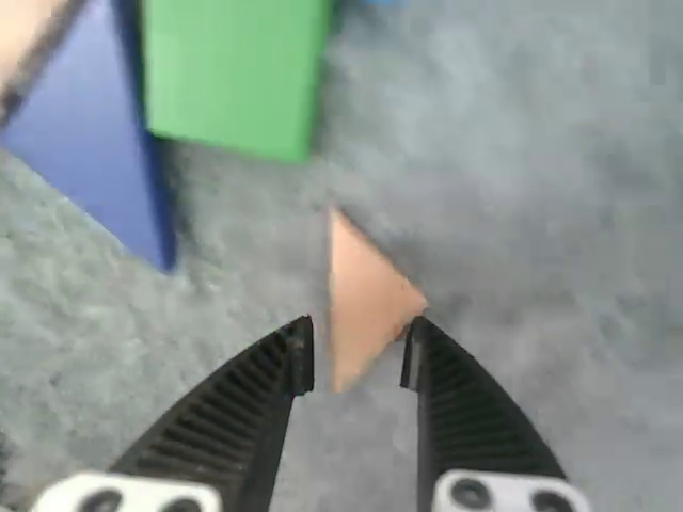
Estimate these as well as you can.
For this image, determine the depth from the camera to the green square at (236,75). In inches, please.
Maybe 3.9 in.
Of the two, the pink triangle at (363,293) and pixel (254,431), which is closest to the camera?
It looks like pixel (254,431) is nearer.
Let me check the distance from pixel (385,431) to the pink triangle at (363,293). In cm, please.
That's roughly 5.6 cm.
